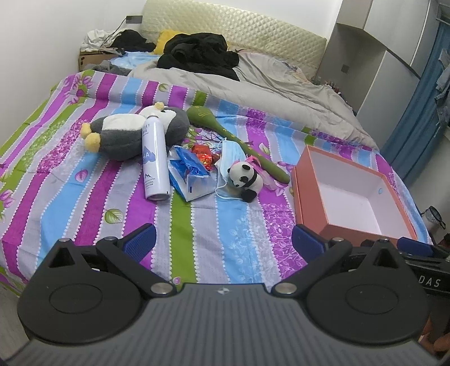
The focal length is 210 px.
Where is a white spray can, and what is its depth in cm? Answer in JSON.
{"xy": [154, 157], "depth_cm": 46.5}
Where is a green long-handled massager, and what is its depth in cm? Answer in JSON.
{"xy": [239, 143], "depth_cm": 67.7}
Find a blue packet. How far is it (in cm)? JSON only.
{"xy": [188, 174], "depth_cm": 47.1}
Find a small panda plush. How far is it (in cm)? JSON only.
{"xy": [244, 177], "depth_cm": 49.4}
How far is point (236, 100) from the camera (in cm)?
81.6
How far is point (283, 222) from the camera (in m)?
0.49
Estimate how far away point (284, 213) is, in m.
0.51
